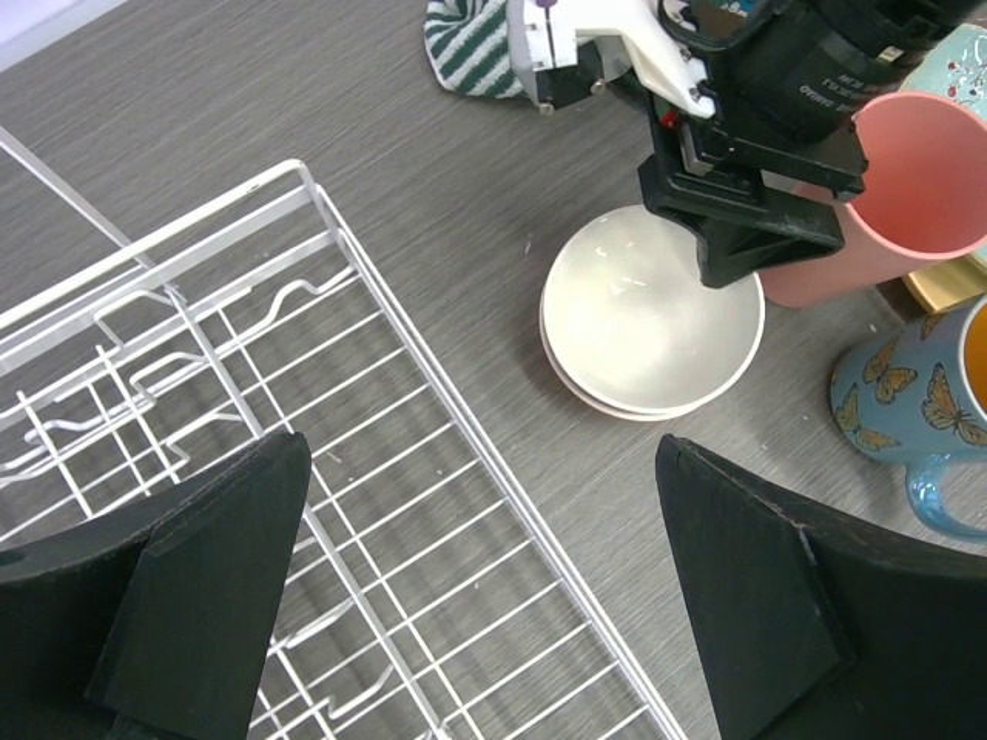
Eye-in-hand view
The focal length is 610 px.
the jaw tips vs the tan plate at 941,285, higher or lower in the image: lower
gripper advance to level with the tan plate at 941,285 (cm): 21.0
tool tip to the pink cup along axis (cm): 18.9
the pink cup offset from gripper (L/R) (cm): 23.5 right
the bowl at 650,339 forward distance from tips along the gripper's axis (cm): 17.5
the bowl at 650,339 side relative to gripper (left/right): right
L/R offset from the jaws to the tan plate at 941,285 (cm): 29.7 right
